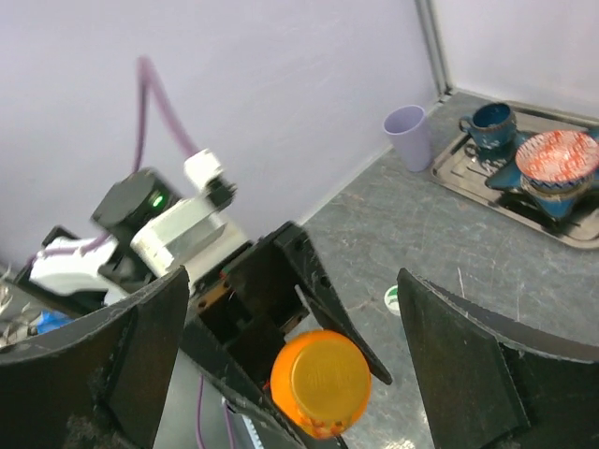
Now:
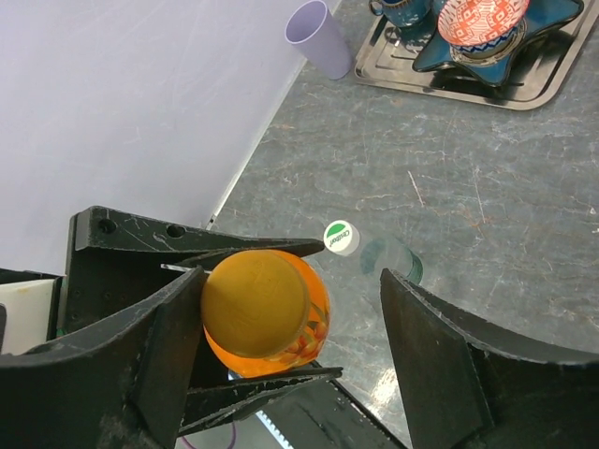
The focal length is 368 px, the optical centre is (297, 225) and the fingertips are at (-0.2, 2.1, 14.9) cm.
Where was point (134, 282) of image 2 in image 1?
[268, 283]
